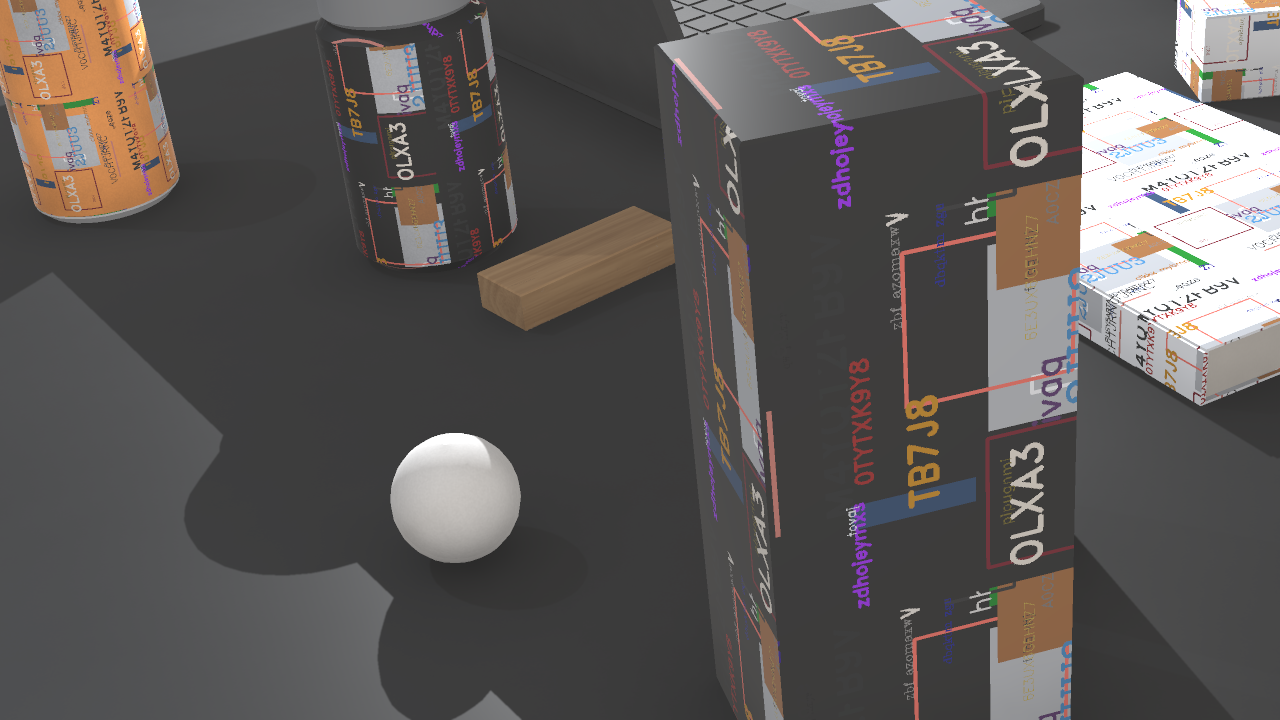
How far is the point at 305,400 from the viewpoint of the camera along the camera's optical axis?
67.0cm

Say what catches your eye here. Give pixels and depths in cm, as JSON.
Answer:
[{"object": "ball", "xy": [455, 498], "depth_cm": 54.8}]

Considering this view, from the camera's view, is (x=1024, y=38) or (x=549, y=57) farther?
(x=549, y=57)

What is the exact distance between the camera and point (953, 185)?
38.4cm

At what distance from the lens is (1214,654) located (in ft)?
1.643

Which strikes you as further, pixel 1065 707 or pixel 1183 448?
pixel 1183 448

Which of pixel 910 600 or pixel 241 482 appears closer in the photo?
pixel 910 600

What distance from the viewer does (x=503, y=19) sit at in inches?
36.46

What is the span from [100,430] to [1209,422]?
0.385 metres

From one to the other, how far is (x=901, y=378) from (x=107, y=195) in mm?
515

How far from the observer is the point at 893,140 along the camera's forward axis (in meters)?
0.375

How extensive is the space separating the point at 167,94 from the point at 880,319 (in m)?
0.656

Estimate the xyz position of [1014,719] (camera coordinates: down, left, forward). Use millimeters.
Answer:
(89, -93, 459)

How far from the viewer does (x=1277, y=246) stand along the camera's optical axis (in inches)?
25.76

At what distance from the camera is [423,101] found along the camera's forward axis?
709mm

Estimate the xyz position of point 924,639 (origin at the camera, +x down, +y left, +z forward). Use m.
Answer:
(0.066, -0.068, 0.439)

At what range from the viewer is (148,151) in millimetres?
825

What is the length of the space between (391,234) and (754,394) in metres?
0.367
